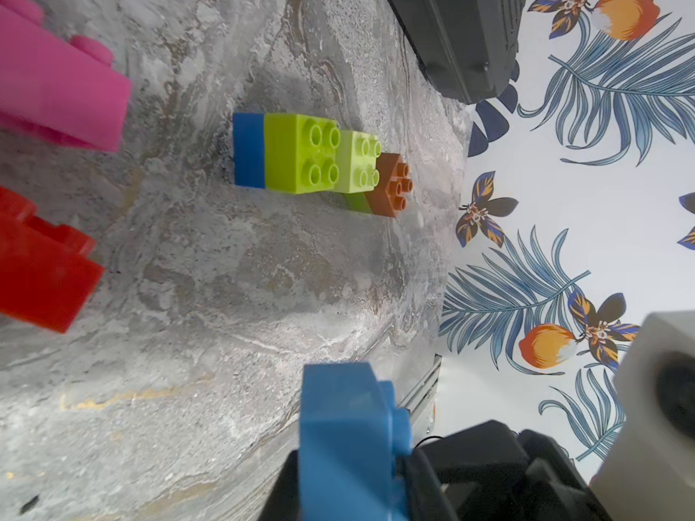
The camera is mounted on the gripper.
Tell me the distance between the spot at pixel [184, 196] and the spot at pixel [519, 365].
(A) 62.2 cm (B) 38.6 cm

A

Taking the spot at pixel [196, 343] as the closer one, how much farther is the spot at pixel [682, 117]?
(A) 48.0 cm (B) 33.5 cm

B

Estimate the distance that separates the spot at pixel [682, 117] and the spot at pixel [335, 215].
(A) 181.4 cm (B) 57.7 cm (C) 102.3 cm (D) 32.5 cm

B

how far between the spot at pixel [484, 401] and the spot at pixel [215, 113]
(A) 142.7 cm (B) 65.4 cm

B

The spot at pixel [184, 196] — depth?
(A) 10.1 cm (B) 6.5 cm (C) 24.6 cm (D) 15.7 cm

D

